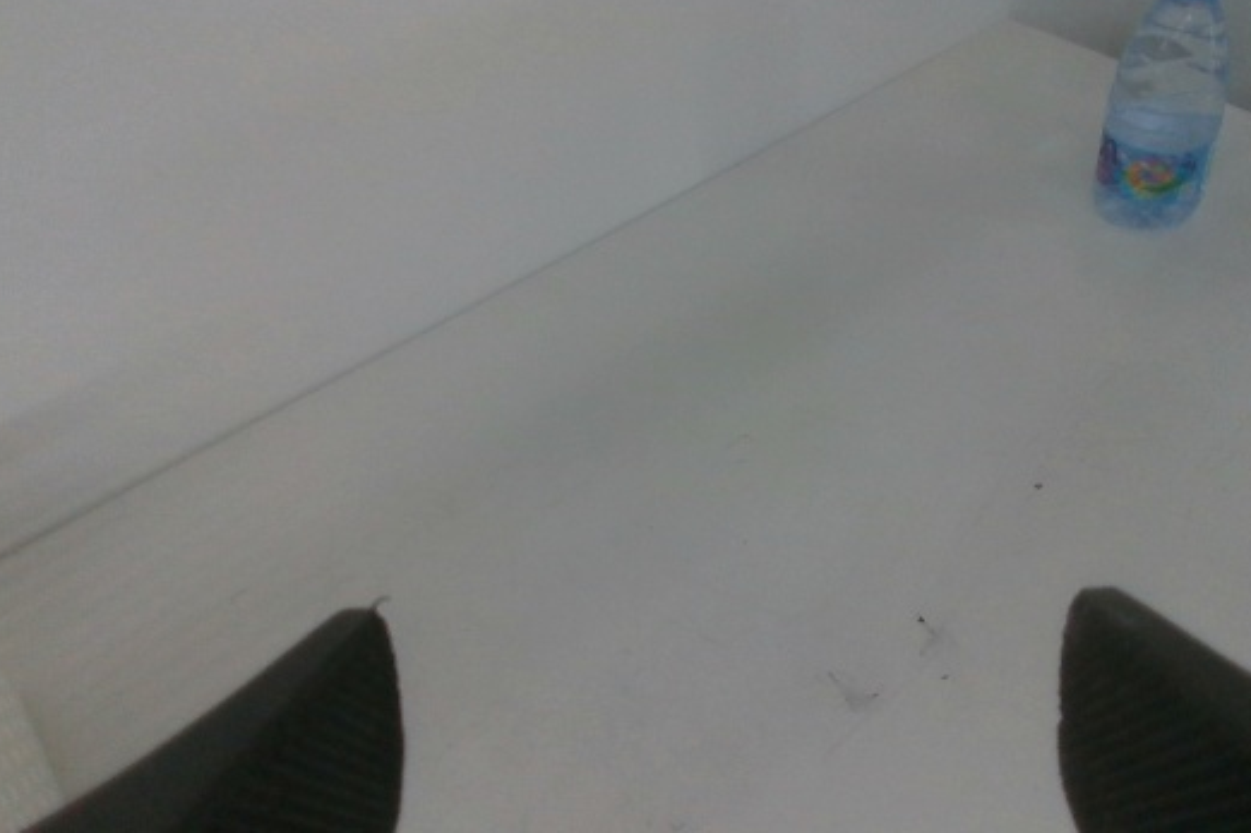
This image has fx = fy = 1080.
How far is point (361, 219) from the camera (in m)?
0.622
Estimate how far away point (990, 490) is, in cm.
55.2
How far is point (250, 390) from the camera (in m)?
0.641
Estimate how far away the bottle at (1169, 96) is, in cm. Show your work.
True span ≈ 6.1 cm
Endpoints: (1113, 87), (1222, 106)
Span in the image = √((1222 - 1113)² + (106 - 87)²) = 111 px
Depth = focal length · true span / span in the image = 1080 · 6.1 / 111 = 59.4 cm
